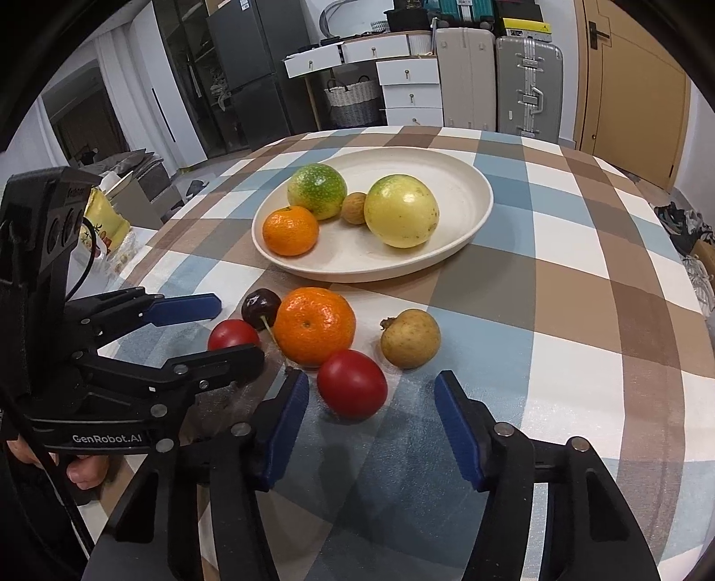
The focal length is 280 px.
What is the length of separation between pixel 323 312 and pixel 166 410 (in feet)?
0.32

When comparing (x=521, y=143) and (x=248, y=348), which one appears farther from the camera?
(x=521, y=143)

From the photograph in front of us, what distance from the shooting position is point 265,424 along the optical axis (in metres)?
0.08

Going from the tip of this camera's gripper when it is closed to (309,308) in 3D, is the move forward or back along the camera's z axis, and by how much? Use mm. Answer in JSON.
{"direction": "forward", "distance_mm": 25}

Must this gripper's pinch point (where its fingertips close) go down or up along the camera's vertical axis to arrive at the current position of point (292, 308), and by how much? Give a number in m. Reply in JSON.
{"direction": "up", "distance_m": 0.037}

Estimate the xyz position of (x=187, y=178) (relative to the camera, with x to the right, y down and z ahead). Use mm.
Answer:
(-2445, -1744, 2743)

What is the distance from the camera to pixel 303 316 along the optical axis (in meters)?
0.15

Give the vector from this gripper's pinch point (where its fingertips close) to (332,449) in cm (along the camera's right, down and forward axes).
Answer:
(-2.3, 4.3, 1.2)

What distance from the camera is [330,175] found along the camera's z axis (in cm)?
23.6

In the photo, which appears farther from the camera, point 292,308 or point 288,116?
point 288,116

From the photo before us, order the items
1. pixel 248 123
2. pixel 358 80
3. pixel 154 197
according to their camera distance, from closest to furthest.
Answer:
pixel 154 197
pixel 358 80
pixel 248 123

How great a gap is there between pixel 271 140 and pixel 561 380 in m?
2.93

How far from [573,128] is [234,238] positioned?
2749 mm

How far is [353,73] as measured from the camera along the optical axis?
5.953ft

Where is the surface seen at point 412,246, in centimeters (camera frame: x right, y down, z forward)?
(3.2, -4.9, 20.8)

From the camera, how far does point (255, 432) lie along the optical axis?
3.02 inches

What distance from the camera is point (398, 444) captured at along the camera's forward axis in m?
0.14

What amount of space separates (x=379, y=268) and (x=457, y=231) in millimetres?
98

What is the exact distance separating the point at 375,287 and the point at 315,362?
8.0 cm

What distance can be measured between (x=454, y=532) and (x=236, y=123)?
340.7 centimetres

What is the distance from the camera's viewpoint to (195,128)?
238.9cm

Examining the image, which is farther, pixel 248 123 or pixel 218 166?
pixel 218 166

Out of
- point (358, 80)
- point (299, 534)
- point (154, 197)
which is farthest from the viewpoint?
point (358, 80)

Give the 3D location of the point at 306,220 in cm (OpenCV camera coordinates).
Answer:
(-5.5, -7.6, 22.1)

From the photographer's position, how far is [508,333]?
0.17 m

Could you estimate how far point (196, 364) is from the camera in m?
0.12

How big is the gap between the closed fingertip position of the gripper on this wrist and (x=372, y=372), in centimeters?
1.1
